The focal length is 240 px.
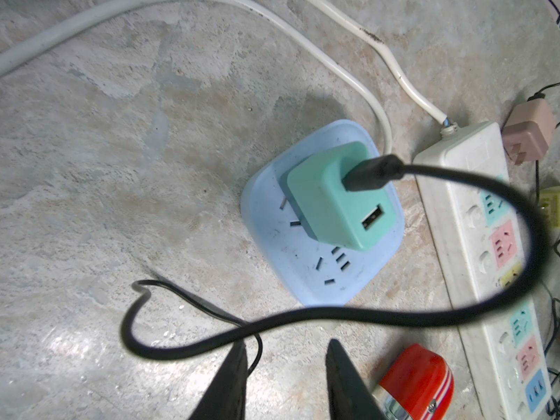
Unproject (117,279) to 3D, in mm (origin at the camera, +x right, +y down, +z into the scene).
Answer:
(-90, 36, 132)

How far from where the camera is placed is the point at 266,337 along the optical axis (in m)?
0.163

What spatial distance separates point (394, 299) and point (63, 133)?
25.1 cm

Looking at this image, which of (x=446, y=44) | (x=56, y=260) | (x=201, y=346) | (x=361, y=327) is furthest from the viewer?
(x=446, y=44)

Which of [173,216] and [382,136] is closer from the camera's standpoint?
[173,216]

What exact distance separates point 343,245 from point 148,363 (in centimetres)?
13.1

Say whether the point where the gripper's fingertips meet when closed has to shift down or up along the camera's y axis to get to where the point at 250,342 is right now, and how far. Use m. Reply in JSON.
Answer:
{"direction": "down", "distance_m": 0.032}

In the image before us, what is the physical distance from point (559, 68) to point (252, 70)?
403 millimetres

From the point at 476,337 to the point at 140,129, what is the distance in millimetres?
315

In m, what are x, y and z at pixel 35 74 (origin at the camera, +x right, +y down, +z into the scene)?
(-0.118, -0.061, 0.117)

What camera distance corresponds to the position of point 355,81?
177 millimetres

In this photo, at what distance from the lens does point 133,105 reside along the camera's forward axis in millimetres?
131

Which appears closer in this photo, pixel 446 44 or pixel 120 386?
pixel 120 386

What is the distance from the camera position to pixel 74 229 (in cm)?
12.5

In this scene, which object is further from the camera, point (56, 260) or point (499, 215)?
point (499, 215)

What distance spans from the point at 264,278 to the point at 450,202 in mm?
157

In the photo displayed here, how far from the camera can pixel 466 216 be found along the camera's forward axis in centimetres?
19.1

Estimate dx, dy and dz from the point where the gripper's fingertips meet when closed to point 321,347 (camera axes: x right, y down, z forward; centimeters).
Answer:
(2.9, 4.7, 8.5)

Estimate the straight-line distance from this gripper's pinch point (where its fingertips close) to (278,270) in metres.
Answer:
0.044

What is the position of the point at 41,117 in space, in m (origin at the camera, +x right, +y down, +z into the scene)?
(-0.116, -0.042, 0.119)

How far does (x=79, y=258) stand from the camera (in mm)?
126

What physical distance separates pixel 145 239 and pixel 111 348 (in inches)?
2.32

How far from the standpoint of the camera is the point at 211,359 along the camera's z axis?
5.93 inches

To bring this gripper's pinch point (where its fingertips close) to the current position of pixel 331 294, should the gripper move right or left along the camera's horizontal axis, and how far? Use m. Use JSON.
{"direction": "right", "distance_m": 0.030}

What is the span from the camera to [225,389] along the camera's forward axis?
0.224 ft

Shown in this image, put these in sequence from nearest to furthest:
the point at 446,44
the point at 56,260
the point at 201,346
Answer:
1. the point at 56,260
2. the point at 201,346
3. the point at 446,44

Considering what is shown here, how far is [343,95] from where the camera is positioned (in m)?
0.178
